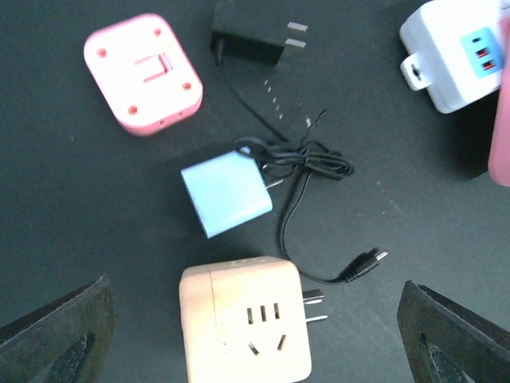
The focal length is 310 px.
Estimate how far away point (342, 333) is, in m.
0.211
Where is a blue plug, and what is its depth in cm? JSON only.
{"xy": [227, 194], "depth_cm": 17.9}
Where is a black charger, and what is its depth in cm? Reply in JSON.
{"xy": [250, 36], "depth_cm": 19.8}
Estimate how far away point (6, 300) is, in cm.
17.7
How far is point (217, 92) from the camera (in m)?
0.215
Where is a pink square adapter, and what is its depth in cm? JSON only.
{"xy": [144, 72], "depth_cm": 19.1}
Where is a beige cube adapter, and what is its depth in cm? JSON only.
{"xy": [244, 324], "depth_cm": 14.4}
